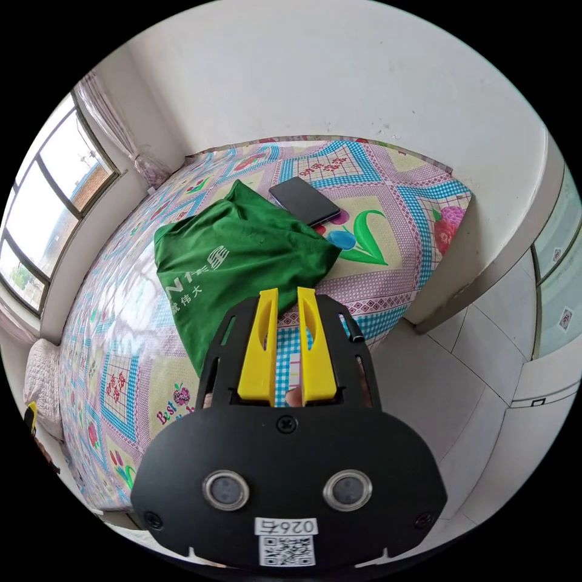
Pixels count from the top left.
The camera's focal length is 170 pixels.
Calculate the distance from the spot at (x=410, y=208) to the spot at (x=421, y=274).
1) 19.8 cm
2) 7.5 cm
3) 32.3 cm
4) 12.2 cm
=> 4
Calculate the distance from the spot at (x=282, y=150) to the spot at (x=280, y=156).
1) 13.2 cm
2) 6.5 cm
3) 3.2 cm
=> 2
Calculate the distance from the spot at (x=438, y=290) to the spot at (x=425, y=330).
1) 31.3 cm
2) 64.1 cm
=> 1
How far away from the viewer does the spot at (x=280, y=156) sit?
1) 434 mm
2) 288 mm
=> 1
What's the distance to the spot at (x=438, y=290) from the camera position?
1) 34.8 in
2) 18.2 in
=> 2
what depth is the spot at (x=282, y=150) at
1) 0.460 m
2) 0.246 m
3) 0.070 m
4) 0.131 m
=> 1
